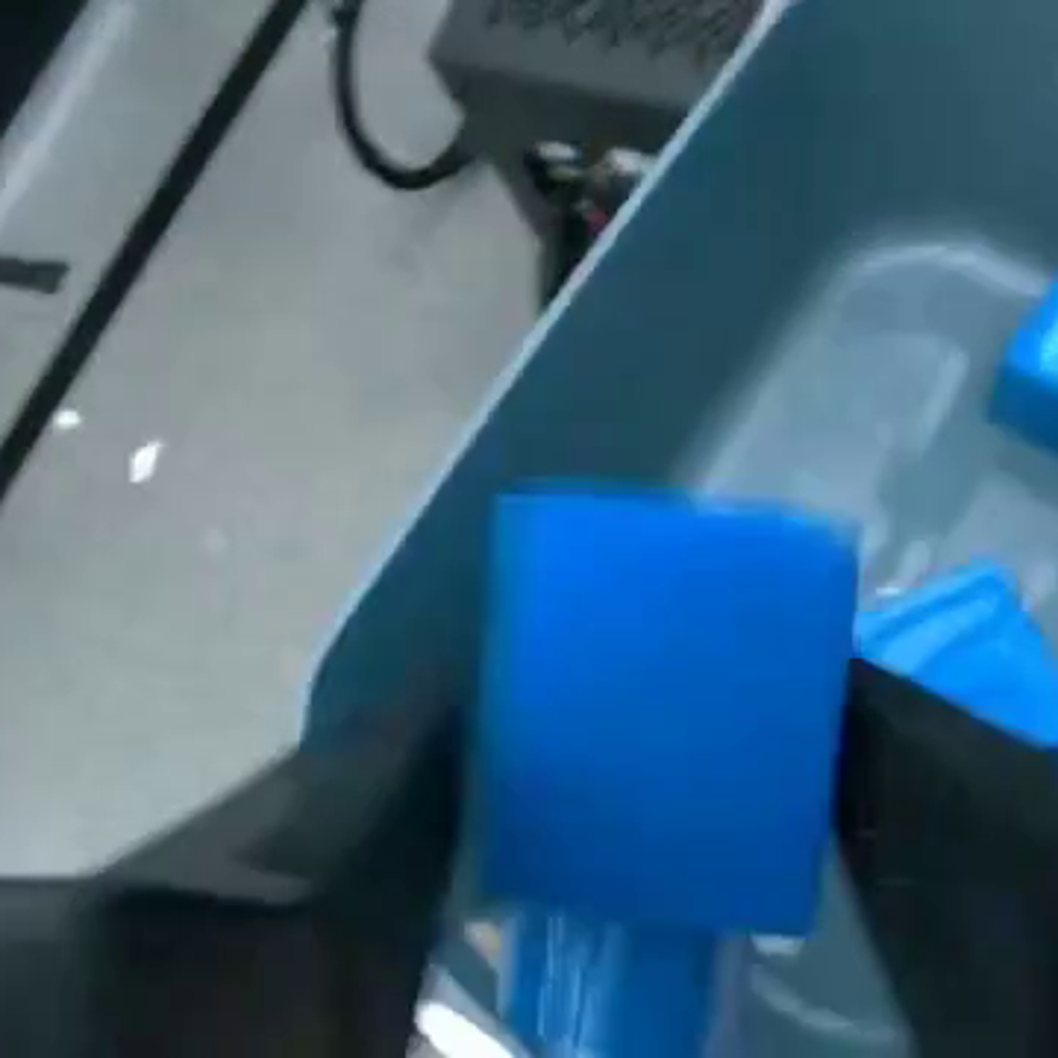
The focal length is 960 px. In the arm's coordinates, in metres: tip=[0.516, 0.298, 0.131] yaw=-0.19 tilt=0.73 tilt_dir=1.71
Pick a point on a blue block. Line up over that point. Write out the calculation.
Blue block: at (665, 721)
Spot straight below the gripper: (642, 703)
Offset right in the picture: about 0.005 m
Offset up in the picture: about -0.004 m
Picture right, in the arm's axes = (cos(yaw), sin(yaw)) = (cos(-0.19), sin(-0.19)) = (0.982, -0.189)
Picture up, in the arm's axes = (-sin(yaw), cos(yaw)) = (0.189, 0.982)
Move = offset right * picture right + offset up * picture up = 0.005 * (0.982, -0.189) + (-0.004) * (0.189, 0.982) = (0.004, -0.005) m
Target = tip + move = (0.516, 0.298) + (0.004, -0.005) = (0.520, 0.293) m
Distance to move = sqrt(0.004^2 + (-0.005)^2) = 0.006 m
Lined up to begin with (within 0.02 m)? 0.006 < 0.02, so yes
